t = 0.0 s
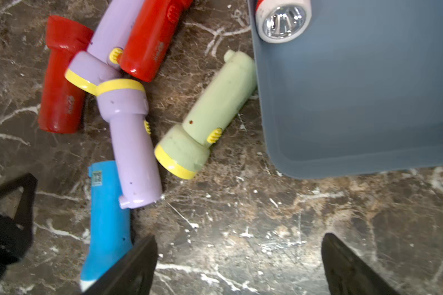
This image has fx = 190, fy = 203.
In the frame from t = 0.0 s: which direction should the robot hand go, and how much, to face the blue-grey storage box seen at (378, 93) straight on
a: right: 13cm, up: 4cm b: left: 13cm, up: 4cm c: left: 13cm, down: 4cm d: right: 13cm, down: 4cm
a
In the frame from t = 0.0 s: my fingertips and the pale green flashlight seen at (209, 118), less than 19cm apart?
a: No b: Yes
b
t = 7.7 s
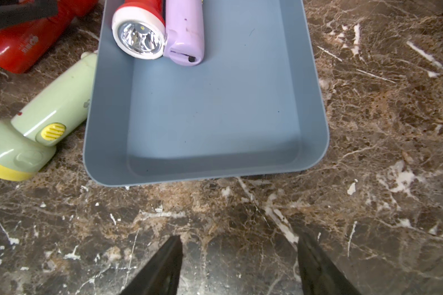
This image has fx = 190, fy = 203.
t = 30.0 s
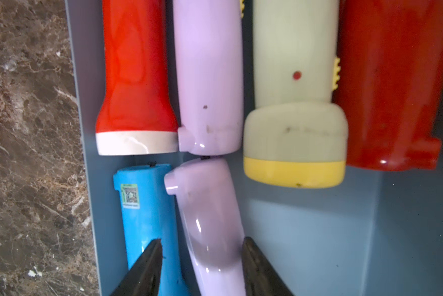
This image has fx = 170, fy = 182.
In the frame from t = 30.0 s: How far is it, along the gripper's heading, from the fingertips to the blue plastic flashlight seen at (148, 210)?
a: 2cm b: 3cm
a
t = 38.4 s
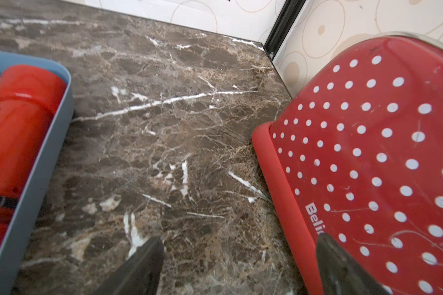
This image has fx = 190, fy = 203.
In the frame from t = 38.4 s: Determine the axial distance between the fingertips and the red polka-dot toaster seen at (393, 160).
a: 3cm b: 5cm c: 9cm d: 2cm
b
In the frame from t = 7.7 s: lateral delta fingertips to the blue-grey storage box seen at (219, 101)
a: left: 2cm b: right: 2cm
a
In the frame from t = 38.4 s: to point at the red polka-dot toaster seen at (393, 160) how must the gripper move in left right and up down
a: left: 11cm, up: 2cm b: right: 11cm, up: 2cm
b
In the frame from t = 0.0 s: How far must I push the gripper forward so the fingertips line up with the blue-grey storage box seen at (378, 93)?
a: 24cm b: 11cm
b
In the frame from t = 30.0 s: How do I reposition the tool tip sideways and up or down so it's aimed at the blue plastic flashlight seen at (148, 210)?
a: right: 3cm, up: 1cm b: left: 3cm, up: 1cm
b
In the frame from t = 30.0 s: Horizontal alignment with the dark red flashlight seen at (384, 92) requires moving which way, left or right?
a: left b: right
b
